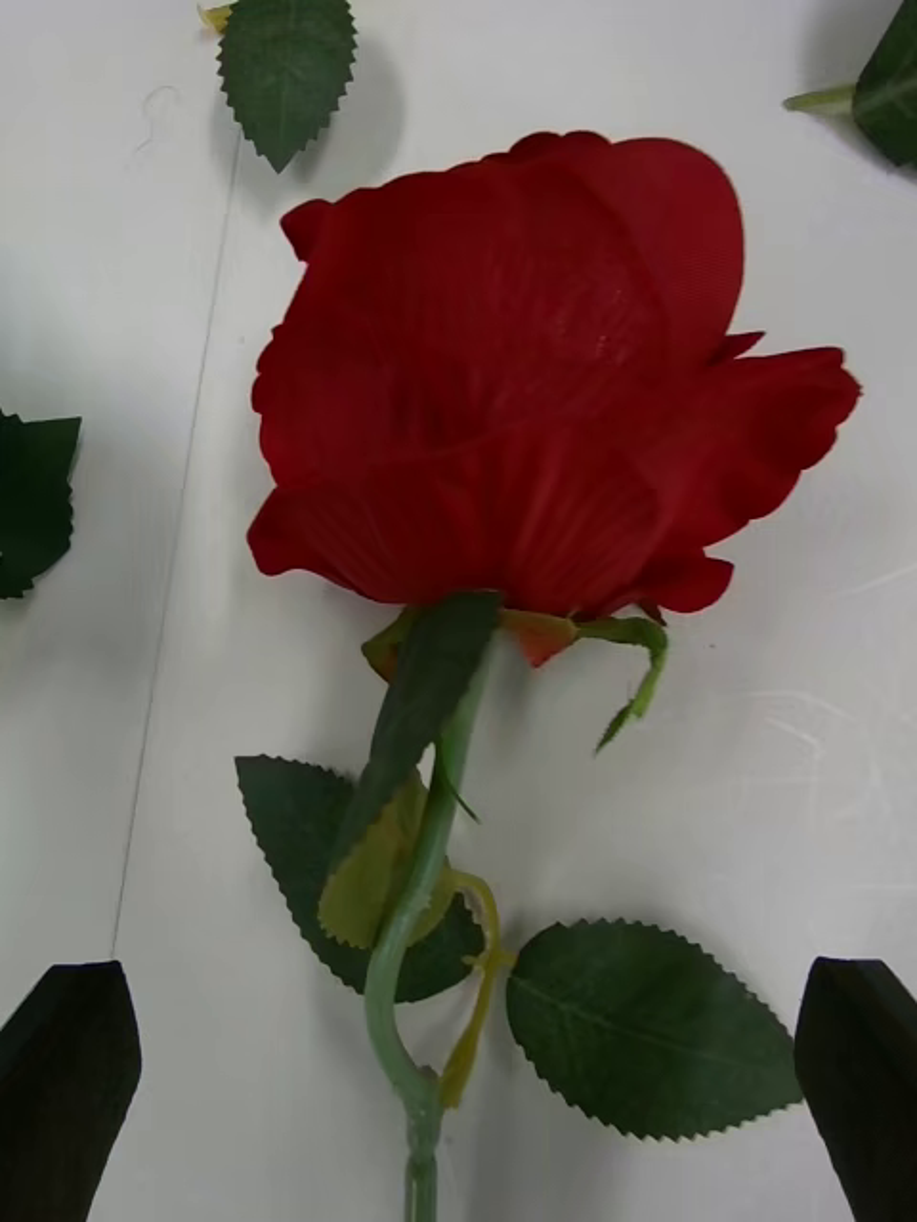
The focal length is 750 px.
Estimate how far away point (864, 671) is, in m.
0.142
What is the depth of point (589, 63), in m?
0.163
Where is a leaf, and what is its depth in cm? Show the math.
Position in the image: (621, 1024)
Edge pixels: (535, 938), (741, 1120)
Size in pixels = √((741 − 535)² + (1120 − 938)²) = 275 px
Physical size ≈ 4.7 cm
Depth = focal length × physical size ÷ size in pixels = 750 × 4.7 ÷ 275 = 12.8 cm
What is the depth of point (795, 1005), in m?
0.137
